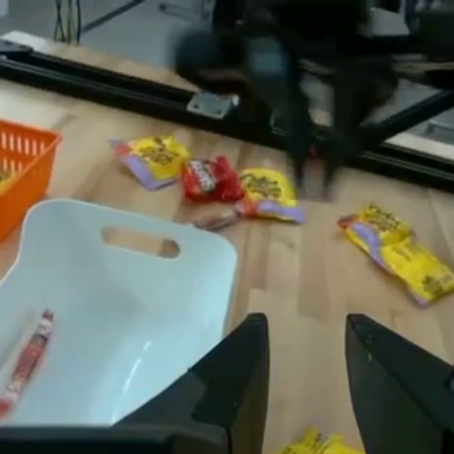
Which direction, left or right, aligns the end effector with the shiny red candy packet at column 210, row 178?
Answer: left
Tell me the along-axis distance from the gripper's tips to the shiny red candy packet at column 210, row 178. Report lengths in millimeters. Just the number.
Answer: 381
